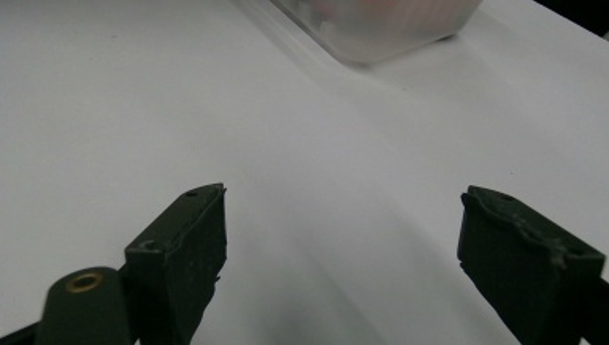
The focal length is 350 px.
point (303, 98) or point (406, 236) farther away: point (303, 98)
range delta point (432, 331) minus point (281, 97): -66 mm
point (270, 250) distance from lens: 142 mm
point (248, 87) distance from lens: 200 mm
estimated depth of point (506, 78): 253 mm
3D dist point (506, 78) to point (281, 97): 173 mm
